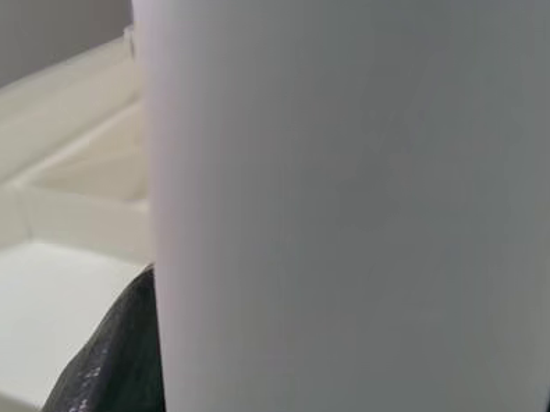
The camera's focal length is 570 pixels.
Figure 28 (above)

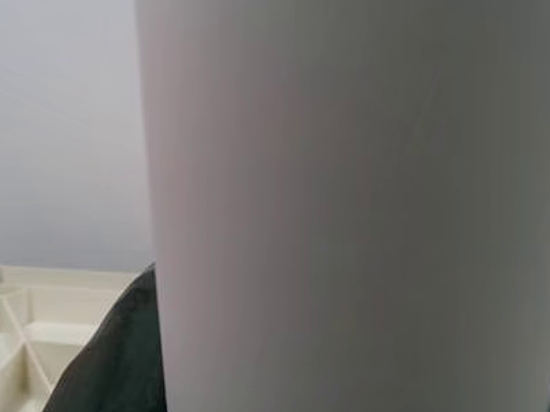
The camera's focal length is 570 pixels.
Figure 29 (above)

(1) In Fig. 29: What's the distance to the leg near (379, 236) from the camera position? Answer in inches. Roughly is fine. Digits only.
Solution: 2
